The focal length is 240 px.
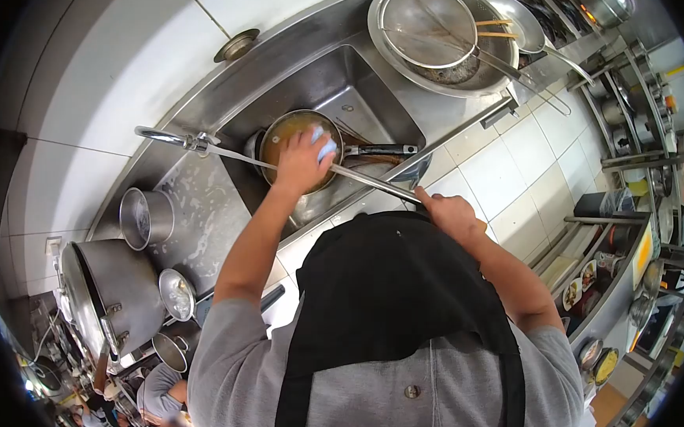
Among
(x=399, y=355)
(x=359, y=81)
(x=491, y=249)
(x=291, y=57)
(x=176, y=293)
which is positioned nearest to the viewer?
(x=399, y=355)

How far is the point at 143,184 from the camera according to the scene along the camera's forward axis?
0.54 metres

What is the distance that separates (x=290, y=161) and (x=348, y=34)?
38.6 centimetres

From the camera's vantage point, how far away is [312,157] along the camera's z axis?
19.22 inches

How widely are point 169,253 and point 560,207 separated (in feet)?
7.48

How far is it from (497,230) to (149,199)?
5.780ft

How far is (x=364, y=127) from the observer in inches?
31.05

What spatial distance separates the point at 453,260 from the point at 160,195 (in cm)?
79.1

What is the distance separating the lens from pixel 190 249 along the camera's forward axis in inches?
23.49

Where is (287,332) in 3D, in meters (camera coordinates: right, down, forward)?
(-0.057, 0.123, 0.225)

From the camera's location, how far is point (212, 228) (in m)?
0.58

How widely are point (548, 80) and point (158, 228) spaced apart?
139.2 cm

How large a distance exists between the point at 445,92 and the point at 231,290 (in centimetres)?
52.6

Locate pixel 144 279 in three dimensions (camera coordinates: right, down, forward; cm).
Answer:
(-59.4, 20.5, 52.4)

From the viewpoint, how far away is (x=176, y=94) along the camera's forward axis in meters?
0.40

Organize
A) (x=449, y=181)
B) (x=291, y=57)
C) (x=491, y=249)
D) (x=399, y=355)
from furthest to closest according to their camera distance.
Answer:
(x=449, y=181) → (x=291, y=57) → (x=491, y=249) → (x=399, y=355)

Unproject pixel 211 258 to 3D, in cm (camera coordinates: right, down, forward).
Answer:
(-35.9, 12.5, 58.7)

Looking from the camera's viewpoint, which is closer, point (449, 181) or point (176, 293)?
point (176, 293)

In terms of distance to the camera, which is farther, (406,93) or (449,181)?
(449,181)

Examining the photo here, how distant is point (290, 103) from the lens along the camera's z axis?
717mm

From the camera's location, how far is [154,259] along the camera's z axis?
0.60 meters

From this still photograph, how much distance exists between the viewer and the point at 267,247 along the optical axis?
40.3 cm

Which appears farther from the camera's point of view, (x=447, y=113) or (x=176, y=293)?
(x=176, y=293)
